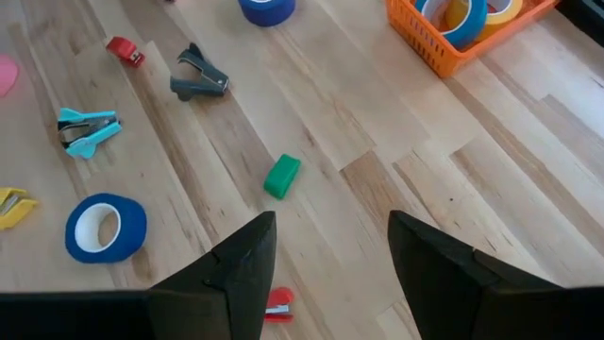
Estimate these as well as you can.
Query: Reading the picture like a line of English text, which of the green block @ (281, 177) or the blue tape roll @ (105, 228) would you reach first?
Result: The blue tape roll.
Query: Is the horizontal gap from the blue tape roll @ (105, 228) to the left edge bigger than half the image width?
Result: No.
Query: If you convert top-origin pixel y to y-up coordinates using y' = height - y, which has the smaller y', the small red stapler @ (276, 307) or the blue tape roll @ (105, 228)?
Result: The small red stapler.
